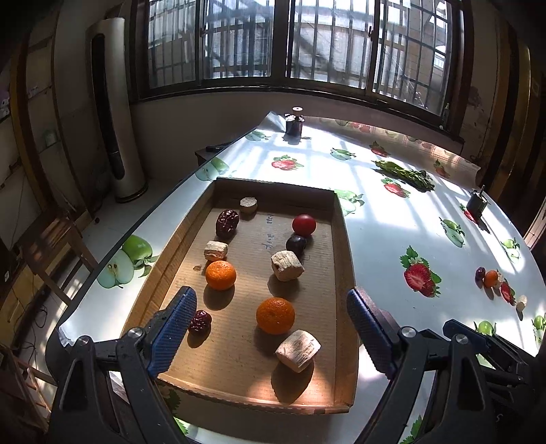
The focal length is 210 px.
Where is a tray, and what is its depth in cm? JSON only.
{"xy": [343, 239], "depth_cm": 24.8}
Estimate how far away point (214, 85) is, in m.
1.263
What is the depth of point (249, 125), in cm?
129.6
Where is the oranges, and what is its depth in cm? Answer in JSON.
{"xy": [275, 315], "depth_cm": 17.1}
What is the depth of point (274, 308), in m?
0.174
